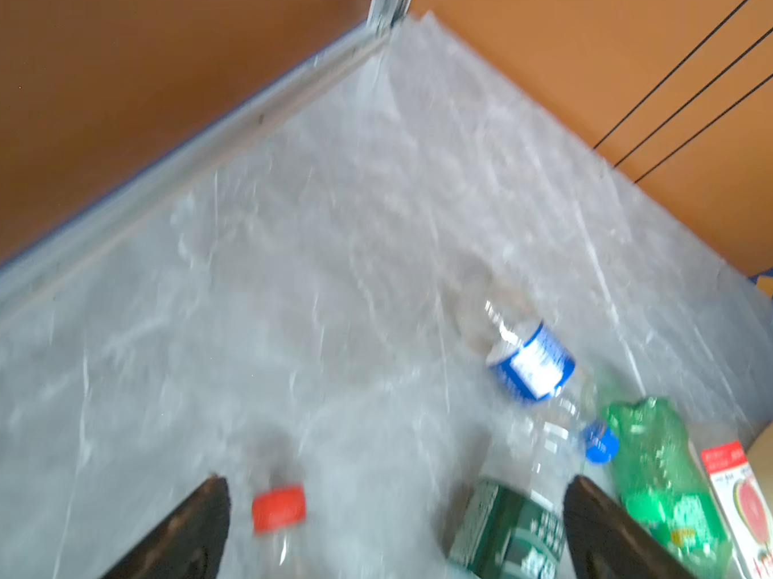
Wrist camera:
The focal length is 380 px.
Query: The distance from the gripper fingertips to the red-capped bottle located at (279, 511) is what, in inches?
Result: 6.0
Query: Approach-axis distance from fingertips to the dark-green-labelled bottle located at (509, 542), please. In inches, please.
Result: 3.1
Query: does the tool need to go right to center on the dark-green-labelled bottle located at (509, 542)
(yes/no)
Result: Yes
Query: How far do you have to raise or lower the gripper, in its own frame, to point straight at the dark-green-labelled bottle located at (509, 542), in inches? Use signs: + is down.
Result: 5.8
